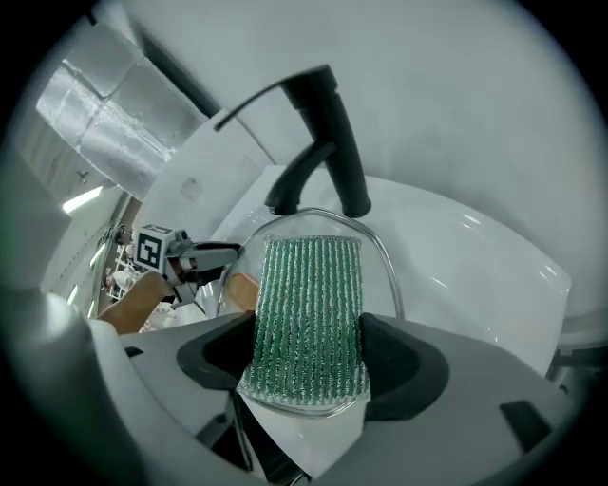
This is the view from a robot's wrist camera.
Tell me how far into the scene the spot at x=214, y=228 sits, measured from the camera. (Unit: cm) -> 44.0
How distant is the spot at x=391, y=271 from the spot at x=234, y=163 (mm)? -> 506
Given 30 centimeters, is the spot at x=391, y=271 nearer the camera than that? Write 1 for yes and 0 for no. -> 1
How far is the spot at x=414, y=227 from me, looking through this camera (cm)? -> 16.0
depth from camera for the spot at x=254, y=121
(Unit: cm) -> 32.3
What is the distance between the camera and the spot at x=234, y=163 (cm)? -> 39.8
